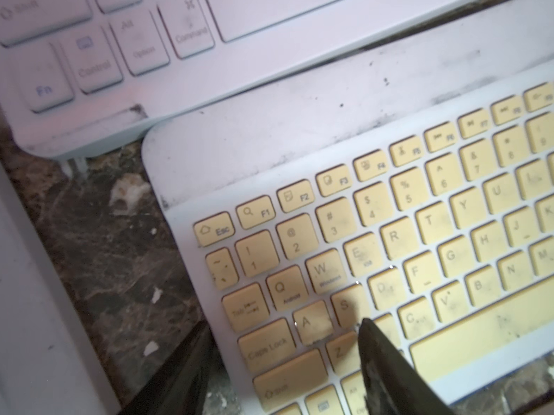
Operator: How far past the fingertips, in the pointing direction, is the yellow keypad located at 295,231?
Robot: 1.2 centimetres more.
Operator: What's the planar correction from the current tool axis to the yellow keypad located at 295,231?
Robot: The gripper should go 0.4 centimetres to the right and 3.7 centimetres up.
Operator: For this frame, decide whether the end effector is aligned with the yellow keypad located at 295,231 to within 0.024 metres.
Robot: no
